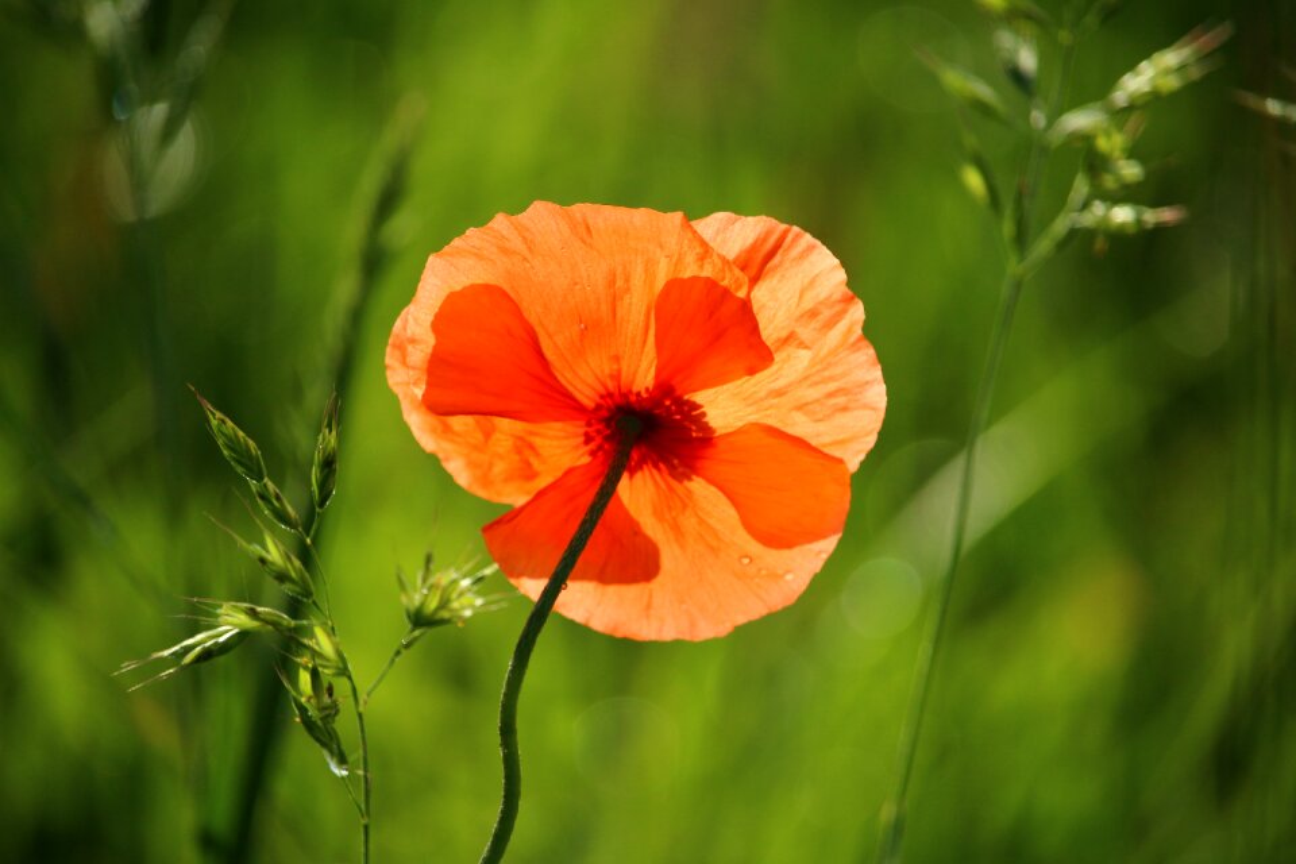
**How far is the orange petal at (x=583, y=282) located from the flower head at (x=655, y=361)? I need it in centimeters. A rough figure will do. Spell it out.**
two centimetres

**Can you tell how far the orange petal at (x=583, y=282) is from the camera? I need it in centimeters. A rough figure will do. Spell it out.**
twenty-six centimetres

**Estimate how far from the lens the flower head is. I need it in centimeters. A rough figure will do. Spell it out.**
twenty-eight centimetres

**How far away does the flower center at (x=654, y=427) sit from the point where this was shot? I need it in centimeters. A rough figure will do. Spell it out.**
twenty-eight centimetres

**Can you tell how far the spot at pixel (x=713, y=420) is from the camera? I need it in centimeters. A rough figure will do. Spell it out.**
twenty-eight centimetres

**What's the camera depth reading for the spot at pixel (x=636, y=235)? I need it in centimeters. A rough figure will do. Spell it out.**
twenty-six centimetres

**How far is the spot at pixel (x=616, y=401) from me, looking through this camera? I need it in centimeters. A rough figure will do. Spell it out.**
twenty-eight centimetres

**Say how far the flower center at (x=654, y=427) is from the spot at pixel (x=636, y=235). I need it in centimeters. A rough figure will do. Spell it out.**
four centimetres

